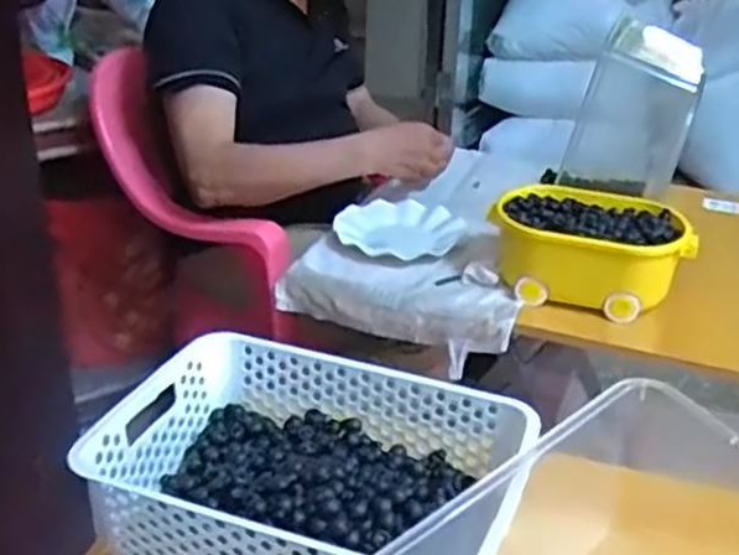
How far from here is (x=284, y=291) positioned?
110.5 cm

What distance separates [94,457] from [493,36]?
2403 mm

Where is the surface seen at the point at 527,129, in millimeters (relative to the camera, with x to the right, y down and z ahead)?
(500, -467, 2654)

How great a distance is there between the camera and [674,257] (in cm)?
99.0

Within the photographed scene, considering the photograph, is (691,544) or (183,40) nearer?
(691,544)

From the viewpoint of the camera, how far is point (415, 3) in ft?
8.68

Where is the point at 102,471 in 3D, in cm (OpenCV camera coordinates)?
(-19.8, 14.4, 64.0)

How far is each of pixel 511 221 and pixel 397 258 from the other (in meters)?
0.17

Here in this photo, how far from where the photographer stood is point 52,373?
1014 millimetres

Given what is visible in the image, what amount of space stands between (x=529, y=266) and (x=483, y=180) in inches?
16.79

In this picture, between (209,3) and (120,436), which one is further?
(209,3)

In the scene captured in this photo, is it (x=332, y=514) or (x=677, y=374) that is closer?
(x=332, y=514)

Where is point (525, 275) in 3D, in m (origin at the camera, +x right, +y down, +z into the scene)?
(0.192, -0.002, 1.036)

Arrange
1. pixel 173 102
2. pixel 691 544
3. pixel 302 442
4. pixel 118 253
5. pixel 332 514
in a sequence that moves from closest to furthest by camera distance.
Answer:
pixel 691 544 → pixel 332 514 → pixel 302 442 → pixel 173 102 → pixel 118 253

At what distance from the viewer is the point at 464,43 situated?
2.63 metres

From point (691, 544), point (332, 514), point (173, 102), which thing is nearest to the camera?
point (691, 544)

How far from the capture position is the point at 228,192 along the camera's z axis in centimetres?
122.6

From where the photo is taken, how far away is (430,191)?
1.44 metres

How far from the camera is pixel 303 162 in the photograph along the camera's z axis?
1.21 metres

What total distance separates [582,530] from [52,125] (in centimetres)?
112.9

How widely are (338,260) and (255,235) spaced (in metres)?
0.15

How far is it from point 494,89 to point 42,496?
6.787 feet

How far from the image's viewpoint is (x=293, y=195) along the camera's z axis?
125.6cm
